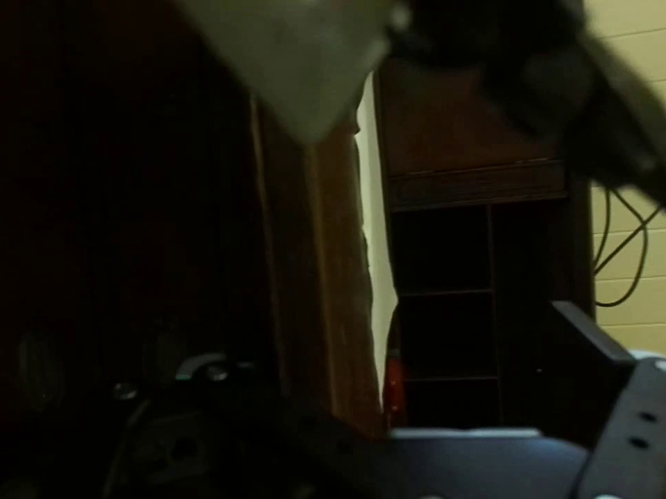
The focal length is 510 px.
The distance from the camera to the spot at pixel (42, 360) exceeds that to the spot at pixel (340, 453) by 16.7 inches.
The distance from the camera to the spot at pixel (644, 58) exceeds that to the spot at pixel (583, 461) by 30.5 inches.
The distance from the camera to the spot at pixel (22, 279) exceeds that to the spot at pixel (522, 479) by 16.5 inches.
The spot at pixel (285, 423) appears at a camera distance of 3.5 inches.
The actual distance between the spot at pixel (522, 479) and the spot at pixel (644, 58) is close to 38.2 inches.
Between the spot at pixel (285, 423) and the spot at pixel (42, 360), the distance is 20.3 inches.
